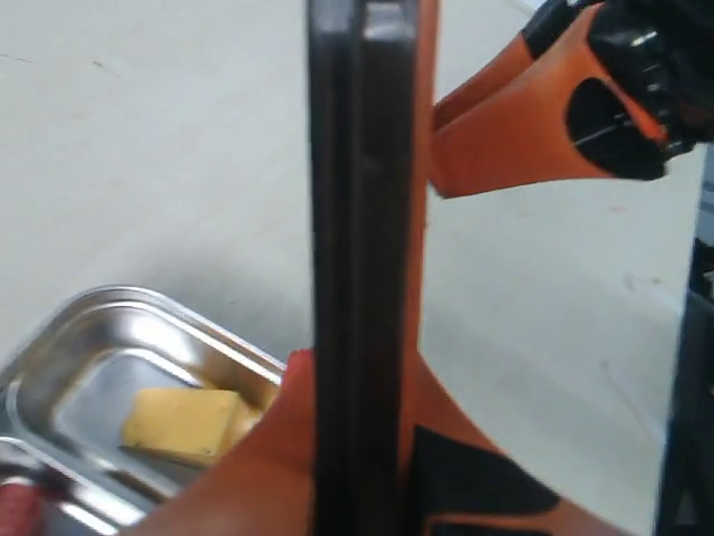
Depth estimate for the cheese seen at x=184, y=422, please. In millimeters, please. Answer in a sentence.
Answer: The camera's distance to the cheese seen at x=184, y=422 comes out to 298 mm.
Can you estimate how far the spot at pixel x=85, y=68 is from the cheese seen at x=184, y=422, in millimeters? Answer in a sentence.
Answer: In the real scene, the cheese seen at x=184, y=422 and the spot at pixel x=85, y=68 are separated by 304 mm, point to point.
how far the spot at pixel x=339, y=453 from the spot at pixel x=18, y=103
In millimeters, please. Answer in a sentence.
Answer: Between the spot at pixel x=339, y=453 and the spot at pixel x=18, y=103, the distance is 436 mm.
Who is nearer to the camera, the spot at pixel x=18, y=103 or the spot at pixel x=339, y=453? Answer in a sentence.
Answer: Weighing the spot at pixel x=18, y=103 against the spot at pixel x=339, y=453 for camera distance, the nearer is the spot at pixel x=339, y=453.
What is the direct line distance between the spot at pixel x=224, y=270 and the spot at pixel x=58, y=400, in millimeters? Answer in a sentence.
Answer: The vector from the spot at pixel x=224, y=270 to the spot at pixel x=58, y=400 has a length of 126 mm.
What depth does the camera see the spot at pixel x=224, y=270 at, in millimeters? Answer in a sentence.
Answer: The picture puts the spot at pixel x=224, y=270 at a depth of 384 mm.
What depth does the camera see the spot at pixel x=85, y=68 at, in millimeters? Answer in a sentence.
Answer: In camera coordinates, the spot at pixel x=85, y=68 has a depth of 443 mm.
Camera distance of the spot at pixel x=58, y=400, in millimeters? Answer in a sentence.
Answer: In camera coordinates, the spot at pixel x=58, y=400 has a depth of 303 mm.
